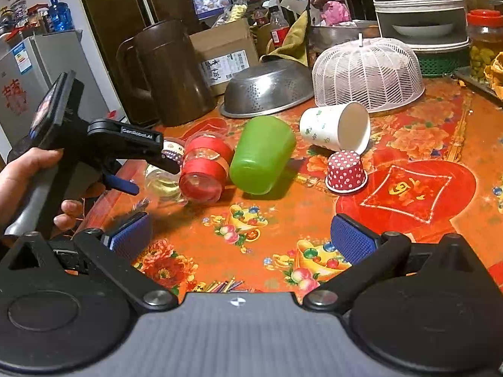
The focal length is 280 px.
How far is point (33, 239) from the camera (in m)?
0.074
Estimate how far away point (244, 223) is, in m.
0.311
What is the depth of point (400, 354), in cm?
3.4
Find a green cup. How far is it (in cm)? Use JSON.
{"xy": [263, 155], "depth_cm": 32.1}
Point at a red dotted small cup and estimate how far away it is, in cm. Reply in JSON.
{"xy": [346, 170], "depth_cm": 28.6}
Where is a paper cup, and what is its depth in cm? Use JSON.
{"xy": [336, 127], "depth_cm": 31.7}
